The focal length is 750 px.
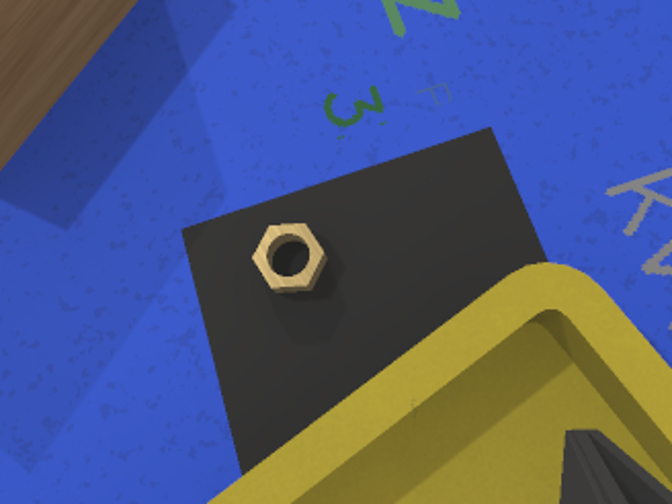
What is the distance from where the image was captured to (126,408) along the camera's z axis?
15.8 centimetres

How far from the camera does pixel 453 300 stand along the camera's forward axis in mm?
157

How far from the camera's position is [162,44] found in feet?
0.57

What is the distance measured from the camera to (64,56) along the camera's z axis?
16.5 cm

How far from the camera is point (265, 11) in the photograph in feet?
0.57

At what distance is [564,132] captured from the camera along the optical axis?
0.16 m

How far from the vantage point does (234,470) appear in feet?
0.51

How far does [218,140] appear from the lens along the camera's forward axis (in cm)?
16.8

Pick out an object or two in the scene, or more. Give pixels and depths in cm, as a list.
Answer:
- nut (279, 238): 15.8 cm
